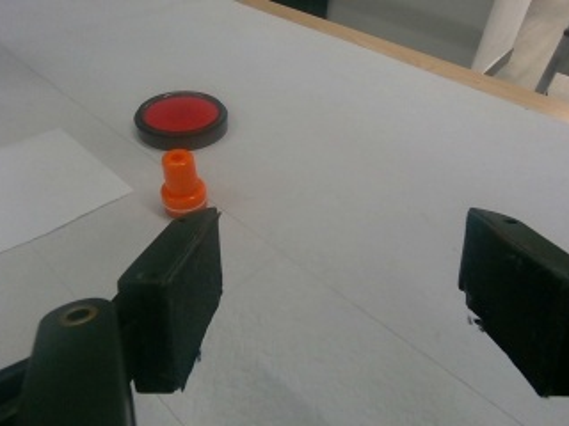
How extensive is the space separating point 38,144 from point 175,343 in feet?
0.91

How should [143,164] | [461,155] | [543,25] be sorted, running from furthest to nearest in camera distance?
1. [543,25]
2. [461,155]
3. [143,164]

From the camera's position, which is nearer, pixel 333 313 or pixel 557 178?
pixel 333 313

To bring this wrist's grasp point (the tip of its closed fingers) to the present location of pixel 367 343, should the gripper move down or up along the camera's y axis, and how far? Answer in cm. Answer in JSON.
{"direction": "down", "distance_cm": 5.6}

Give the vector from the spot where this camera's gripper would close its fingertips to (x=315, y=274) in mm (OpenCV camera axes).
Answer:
(2, 27, 99)

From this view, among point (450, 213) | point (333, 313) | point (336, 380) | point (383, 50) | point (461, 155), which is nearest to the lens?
point (336, 380)

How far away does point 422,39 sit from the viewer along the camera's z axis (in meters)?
1.59

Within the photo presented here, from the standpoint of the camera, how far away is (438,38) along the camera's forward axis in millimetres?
1555

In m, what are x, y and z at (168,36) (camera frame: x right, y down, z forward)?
(-0.132, -0.202, 0.448)

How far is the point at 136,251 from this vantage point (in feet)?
0.72

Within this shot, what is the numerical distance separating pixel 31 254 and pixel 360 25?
1.77m

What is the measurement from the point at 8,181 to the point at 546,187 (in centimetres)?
36.9

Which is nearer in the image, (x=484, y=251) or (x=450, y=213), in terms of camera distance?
(x=484, y=251)

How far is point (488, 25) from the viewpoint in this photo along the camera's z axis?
56.92 inches

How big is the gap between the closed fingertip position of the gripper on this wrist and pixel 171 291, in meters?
0.06

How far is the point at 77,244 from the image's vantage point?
22.1 cm

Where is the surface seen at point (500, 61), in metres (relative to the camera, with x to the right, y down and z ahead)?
(1.142, -0.804, 1.965)

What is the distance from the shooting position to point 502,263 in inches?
3.15

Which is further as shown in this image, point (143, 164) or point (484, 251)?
point (143, 164)

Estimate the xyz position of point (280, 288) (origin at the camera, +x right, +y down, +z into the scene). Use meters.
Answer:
(-0.002, 0.040, 0.203)

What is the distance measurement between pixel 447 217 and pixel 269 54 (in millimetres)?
280

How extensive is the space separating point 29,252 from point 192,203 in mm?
89

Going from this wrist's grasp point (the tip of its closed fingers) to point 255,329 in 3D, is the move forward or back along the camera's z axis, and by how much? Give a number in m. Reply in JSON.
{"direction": "forward", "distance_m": 0.074}

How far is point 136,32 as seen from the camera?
0.45 metres

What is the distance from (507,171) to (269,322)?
0.22 metres

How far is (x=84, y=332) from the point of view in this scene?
0.06 metres

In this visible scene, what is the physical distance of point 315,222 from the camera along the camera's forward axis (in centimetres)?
23.9
